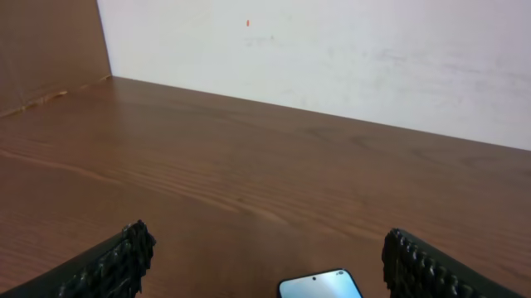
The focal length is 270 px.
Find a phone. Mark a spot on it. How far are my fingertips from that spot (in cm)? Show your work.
Where the fingertips would meet: at (265, 244), depth ≈ 9.5 cm
Phone: at (330, 284), depth ≈ 24.9 cm
Ahead = object depth − fingertip depth = 24.9 − 9.5 = 15.4 cm
Right of the fingertips ≈ 5.9 cm
Down from the fingertips ≈ 9.2 cm
Total distance = √(ahead² + right² + down²) = √(15.4² + 5.9² + 9.2²) = 18.9 cm
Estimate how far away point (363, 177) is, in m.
0.416
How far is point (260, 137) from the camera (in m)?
0.487
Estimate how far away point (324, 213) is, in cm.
34.2
